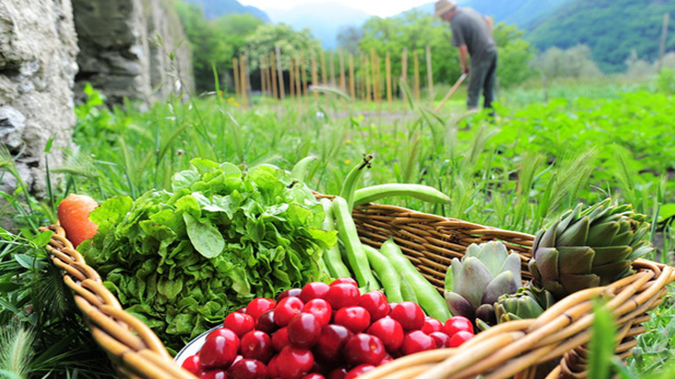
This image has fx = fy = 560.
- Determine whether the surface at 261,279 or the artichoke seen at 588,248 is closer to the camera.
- the artichoke seen at 588,248
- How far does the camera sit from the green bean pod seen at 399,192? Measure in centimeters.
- 71.8 cm
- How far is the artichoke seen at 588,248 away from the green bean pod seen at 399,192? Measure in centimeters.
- 28.1 cm
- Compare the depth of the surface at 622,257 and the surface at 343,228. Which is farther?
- the surface at 343,228
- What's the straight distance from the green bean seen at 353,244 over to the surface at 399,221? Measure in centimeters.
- 8.5 cm
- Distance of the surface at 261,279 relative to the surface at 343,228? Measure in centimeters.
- 13.9 cm
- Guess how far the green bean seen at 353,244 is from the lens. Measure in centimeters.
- 64.7 cm
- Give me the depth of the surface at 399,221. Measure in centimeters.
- 70.5 cm
